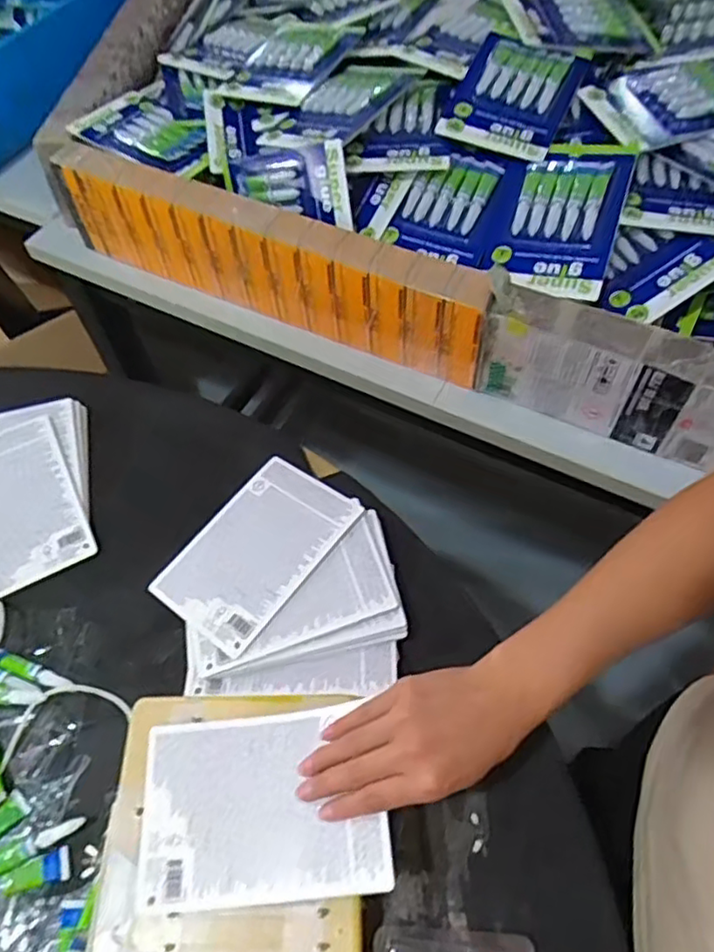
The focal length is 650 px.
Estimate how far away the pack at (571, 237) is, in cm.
63.2
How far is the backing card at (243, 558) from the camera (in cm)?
58.3
